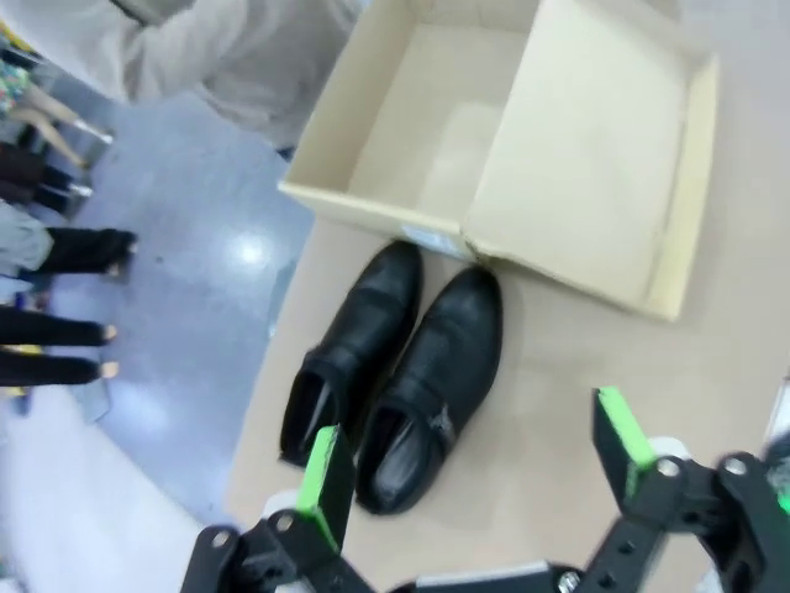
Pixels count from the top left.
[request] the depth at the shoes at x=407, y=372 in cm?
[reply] 41.3
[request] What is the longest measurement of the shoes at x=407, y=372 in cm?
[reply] 25.9
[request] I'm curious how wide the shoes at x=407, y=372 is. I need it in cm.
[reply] 8.7
